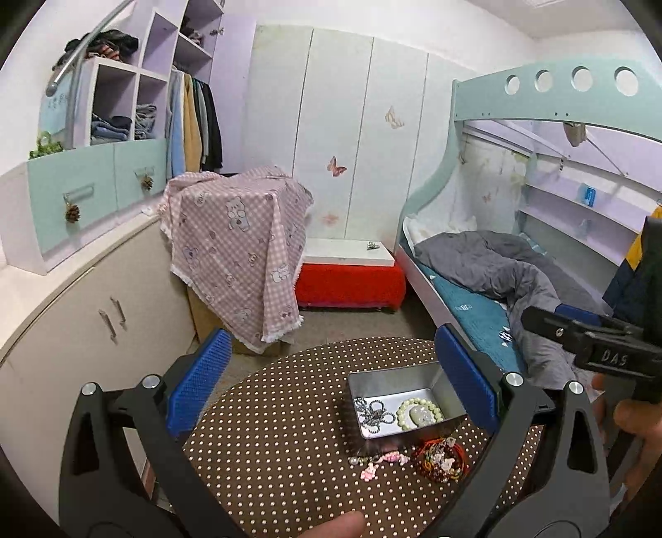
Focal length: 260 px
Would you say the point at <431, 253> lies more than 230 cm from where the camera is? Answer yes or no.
no
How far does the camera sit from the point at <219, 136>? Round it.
125 cm
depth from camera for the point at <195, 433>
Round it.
23 cm
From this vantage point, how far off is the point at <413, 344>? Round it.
43 cm
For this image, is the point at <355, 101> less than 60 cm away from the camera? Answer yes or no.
no
